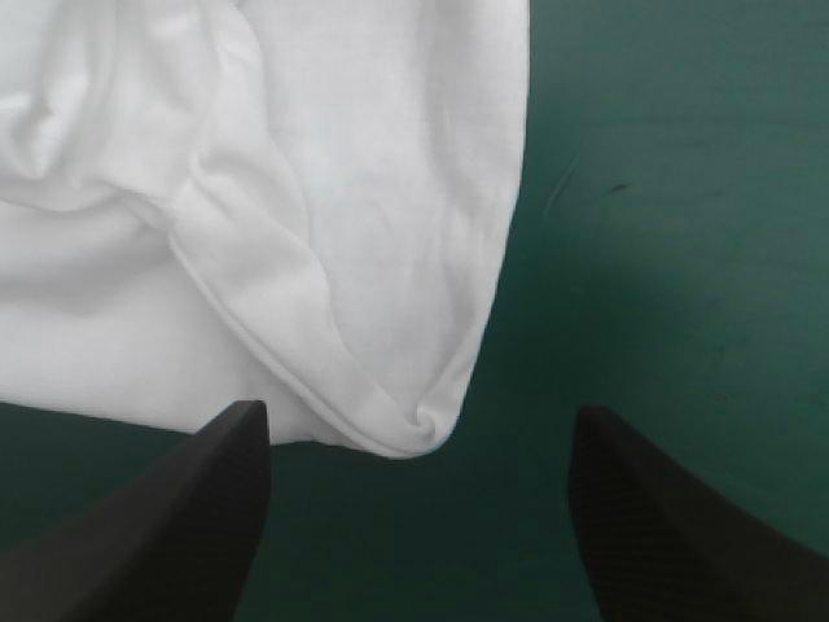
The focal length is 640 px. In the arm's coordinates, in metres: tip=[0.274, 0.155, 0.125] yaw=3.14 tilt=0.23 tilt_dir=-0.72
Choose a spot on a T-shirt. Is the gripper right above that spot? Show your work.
T-shirt: at (324, 169)
Going straight down, the gripper lands at: (445, 378)
Offset right in the picture ≈ -0.030 m
Offset up in the picture ≈ 0.051 m
Picture right, in the arm's axes = (cos(yaw), sin(yaw)) = (cos(3.14), sin(3.14)) = (-1.000, 0.002)
Picture up, in the arm's axes = (-sin(yaw), cos(yaw)) = (-0.002, -1.000)
Move = offset right × picture right + offset up × picture up = -0.030 × (-1.000, 0.002) + 0.051 × (-0.002, -1.000) = (0.030, -0.051) m
Target = tip + move = (0.274, 0.155) + (0.030, -0.051) = (0.304, 0.104) m
Distance to move = √(0.030² + (-0.051)²) = 0.059 m
Lined up (within 0.02 m)? 0.059 ≥ 0.02, so no
